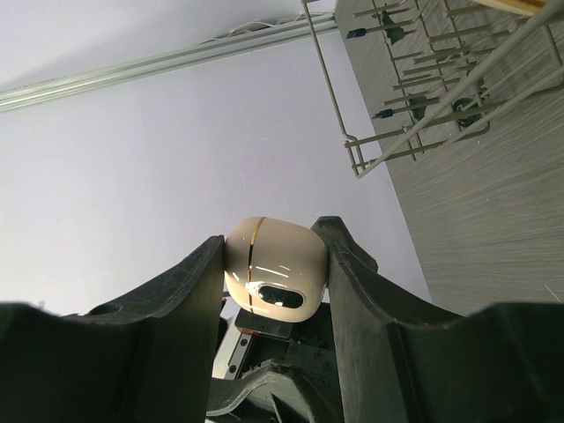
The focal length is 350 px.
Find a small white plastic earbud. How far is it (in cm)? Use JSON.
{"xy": [277, 260], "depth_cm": 12.9}
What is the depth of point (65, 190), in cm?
75.6
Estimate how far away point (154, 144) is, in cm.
77.5
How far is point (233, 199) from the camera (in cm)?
76.3
